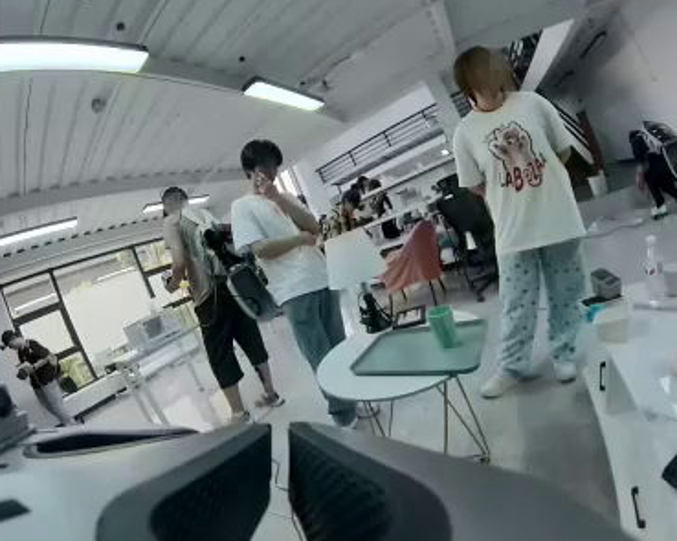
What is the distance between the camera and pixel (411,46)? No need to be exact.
3.0 m.
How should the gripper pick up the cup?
Grip its sides gently, keeping it upright.
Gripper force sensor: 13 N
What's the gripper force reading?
13 N
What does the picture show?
A bright, white-walled room with several people standing around, and a small round table holding a lamp, a green tray and a green cup in front of a gripper.
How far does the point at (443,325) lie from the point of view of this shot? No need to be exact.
0.7 m.
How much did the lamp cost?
Can't tell from the photo.
